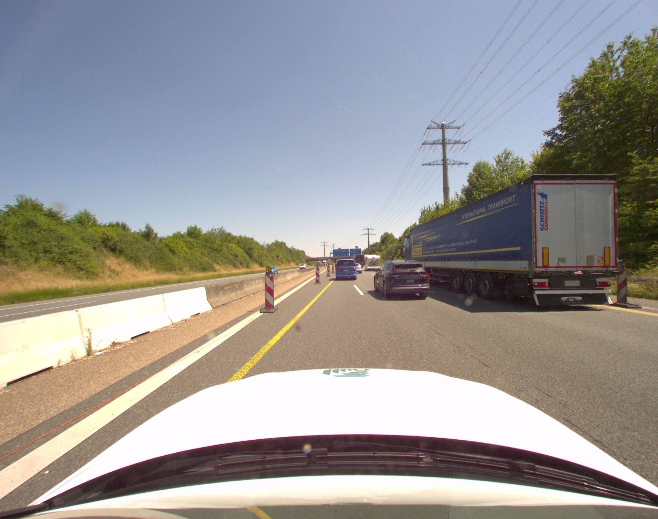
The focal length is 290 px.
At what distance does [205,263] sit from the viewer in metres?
56.4

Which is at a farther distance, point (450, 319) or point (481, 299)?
point (481, 299)

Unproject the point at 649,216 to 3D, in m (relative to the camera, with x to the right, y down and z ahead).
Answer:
(15.13, -2.01, 12.82)

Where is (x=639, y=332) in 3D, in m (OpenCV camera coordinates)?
(6.32, 1.48, 5.54)

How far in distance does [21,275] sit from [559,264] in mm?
37639

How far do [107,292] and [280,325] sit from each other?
91.0 feet

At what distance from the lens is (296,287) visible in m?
18.9

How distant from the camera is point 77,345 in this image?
511cm

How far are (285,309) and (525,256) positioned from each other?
25.4ft

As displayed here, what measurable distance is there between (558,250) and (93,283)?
1472 inches

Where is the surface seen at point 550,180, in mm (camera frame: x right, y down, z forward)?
(6243, -2200, 7768)

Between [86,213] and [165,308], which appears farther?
[86,213]

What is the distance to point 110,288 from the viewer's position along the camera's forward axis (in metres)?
28.2

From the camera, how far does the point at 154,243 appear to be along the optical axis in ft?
155

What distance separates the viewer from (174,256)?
52415 millimetres

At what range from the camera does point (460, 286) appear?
43.8ft

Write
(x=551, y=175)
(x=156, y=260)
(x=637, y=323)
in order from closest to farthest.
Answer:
(x=637, y=323) → (x=551, y=175) → (x=156, y=260)

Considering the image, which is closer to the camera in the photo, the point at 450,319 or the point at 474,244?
the point at 450,319

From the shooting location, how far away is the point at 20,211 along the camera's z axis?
35.4m

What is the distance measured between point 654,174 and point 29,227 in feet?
161

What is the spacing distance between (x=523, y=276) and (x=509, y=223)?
1879 millimetres

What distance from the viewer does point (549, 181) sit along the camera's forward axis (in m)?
7.64

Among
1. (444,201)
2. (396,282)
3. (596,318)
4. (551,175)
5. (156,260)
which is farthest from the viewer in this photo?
(444,201)
